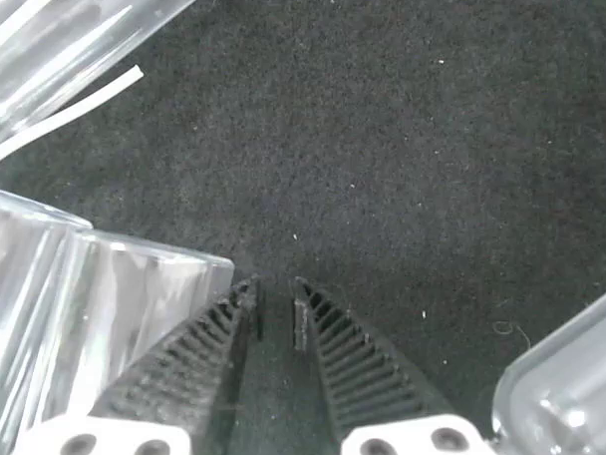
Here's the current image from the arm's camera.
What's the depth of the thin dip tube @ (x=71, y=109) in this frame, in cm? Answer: About 14.9 centimeters
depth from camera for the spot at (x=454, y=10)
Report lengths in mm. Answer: About 148 millimeters
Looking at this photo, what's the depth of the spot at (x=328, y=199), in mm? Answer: About 142 millimeters
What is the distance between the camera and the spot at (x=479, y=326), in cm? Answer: About 13.6 centimeters
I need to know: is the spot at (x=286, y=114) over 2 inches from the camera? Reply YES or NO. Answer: YES
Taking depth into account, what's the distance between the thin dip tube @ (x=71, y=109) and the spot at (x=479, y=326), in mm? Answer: About 147 millimeters
